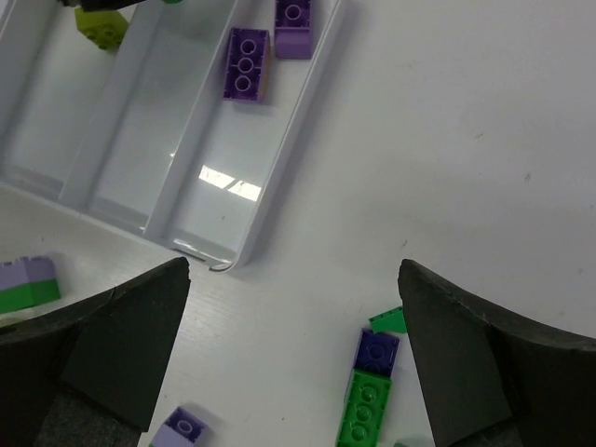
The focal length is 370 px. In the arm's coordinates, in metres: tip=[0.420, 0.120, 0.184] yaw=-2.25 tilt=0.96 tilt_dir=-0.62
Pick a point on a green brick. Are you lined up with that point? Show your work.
Green brick: at (369, 388)
Going straight down, the gripper lands at: (316, 258)
Error right in the picture ~ 0.044 m
Error up in the picture ~ -0.102 m
Picture right, in the arm's axes = (cos(yaw), sin(yaw)) = (cos(-2.25), sin(-2.25)) = (-0.628, -0.778)
Picture up, in the arm's axes = (-sin(yaw), cos(yaw)) = (0.778, -0.628)
Move = error right * picture right + error up * picture up = 0.044 * (-0.628, -0.778) + (-0.102) * (0.778, -0.628) = (-0.107, 0.030) m
New position = tip + move = (0.420, 0.120) + (-0.107, 0.030) = (0.313, 0.150) m
Length of the move = sqrt((-0.107)**2 + 0.030**2) = 0.111 m
Lined up (within 0.02 m)? 0.111 >= 0.02, so no
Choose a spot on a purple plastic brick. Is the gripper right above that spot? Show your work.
Purple plastic brick: at (292, 36)
Going straight down, the gripper lands at: (316, 258)
Error right in the picture ~ -0.019 m
Error up in the picture ~ 0.188 m
Picture right, in the arm's axes = (cos(yaw), sin(yaw)) = (cos(-2.25), sin(-2.25)) = (-0.628, -0.778)
Picture up, in the arm's axes = (-sin(yaw), cos(yaw)) = (0.778, -0.628)
Move = error right * picture right + error up * picture up = -0.019 * (-0.628, -0.778) + 0.188 * (0.778, -0.628) = (0.158, -0.103) m
New position = tip + move = (0.420, 0.120) + (0.158, -0.103) = (0.578, 0.017) m
Length of the move = sqrt(0.158**2 + (-0.103)**2) = 0.189 m
Lined up (within 0.02 m)? 0.189 >= 0.02, so no
